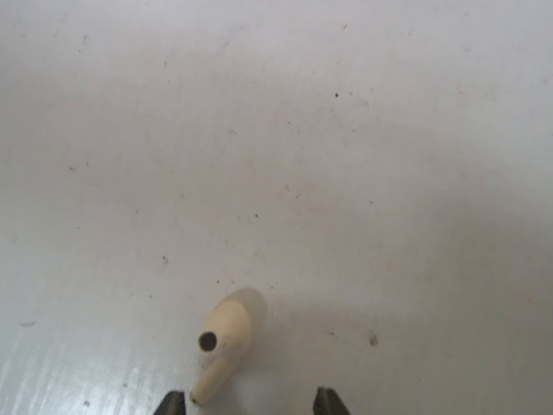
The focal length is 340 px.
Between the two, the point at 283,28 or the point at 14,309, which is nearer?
the point at 14,309

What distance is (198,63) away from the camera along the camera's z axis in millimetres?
124

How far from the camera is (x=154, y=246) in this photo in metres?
0.111

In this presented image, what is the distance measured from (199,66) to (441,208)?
0.324 feet

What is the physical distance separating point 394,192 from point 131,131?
0.095 metres

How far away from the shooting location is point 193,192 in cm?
11.6

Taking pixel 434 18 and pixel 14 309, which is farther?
pixel 434 18

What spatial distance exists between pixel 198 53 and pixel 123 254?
0.073m

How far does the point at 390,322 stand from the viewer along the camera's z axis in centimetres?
11.6

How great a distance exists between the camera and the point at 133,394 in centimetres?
10.4

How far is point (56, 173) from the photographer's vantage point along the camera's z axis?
11.2cm

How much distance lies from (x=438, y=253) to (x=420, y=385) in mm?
41

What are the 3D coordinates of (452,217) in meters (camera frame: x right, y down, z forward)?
(0.061, 0.004, 0.124)

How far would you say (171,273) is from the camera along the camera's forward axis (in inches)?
4.36

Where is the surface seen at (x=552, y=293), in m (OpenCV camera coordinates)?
(0.093, 0.028, 0.122)

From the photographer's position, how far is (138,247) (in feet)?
0.363

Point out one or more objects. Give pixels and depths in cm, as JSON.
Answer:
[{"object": "loose earbud", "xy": [224, 342], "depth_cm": 10.6}, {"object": "table", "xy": [434, 134], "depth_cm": 12.9}]
